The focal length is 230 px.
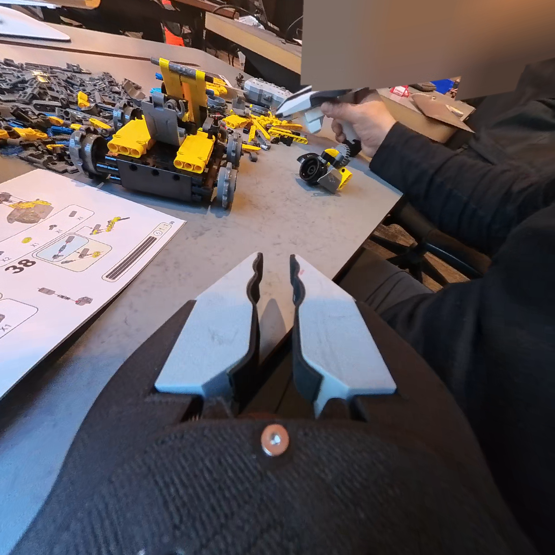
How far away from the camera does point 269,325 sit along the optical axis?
16.0 cm

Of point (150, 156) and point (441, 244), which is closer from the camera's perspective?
point (150, 156)

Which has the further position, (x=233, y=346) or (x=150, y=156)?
(x=150, y=156)

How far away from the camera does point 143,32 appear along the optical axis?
5.745ft

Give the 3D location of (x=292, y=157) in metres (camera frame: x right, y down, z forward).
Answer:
(0.024, -0.188, 0.364)

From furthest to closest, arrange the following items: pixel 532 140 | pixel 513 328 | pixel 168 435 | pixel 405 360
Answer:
pixel 532 140 > pixel 513 328 > pixel 405 360 > pixel 168 435

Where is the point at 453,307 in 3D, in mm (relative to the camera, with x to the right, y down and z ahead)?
(155, 27, 205)

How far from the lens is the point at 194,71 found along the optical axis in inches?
8.57

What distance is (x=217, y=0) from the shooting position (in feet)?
5.724

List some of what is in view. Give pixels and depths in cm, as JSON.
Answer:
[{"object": "booklet", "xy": [69, 258], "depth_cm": 14.8}]

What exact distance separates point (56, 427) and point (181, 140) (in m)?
0.217

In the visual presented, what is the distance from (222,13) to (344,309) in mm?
2511

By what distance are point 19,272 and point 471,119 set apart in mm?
1436

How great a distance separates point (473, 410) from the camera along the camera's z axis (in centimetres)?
15.2

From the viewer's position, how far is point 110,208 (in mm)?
188

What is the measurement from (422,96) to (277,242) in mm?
710

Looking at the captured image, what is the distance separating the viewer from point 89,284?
5.48 inches

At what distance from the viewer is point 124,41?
53.8cm
